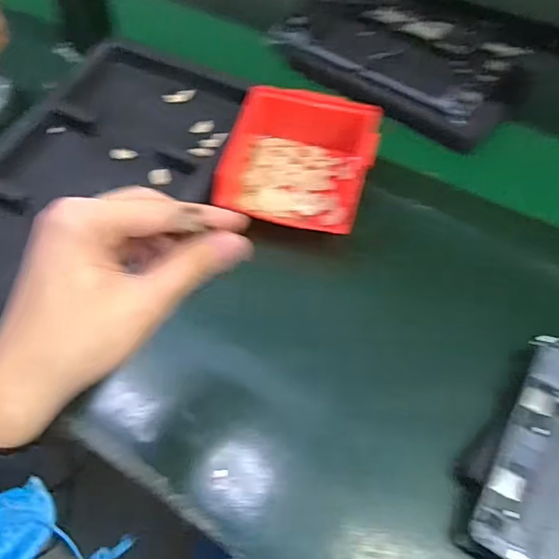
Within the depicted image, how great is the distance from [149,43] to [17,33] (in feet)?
0.577

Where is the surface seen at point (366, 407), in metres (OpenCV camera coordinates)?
(0.077, 0.115, 0.486)

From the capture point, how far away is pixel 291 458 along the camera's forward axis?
48.4 cm

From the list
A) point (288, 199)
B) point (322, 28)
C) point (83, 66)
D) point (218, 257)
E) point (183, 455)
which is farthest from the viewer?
point (322, 28)

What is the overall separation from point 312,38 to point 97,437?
0.512 metres

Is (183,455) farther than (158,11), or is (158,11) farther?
(158,11)

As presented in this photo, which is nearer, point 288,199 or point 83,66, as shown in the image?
point 288,199

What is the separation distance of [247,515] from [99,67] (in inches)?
19.85

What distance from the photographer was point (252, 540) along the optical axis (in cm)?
46.7

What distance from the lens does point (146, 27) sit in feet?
2.025

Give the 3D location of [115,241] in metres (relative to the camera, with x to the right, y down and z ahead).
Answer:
(-0.081, -0.019, 0.253)

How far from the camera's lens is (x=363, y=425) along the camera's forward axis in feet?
1.588

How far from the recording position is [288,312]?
504 mm

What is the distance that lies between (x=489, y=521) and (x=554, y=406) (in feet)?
0.330

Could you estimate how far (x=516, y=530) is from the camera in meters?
0.364

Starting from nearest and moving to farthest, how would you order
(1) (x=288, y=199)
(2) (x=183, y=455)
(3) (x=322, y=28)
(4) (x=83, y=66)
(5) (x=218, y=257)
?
(5) (x=218, y=257) → (2) (x=183, y=455) → (1) (x=288, y=199) → (4) (x=83, y=66) → (3) (x=322, y=28)

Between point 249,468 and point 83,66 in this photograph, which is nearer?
point 249,468

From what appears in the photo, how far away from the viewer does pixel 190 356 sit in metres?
0.489

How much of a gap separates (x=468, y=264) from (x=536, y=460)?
18.8 cm

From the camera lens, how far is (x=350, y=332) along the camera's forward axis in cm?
49.9

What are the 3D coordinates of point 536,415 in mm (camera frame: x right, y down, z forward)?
(183, 97, 401)

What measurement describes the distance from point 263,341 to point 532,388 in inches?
8.75

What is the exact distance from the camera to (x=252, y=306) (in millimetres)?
503
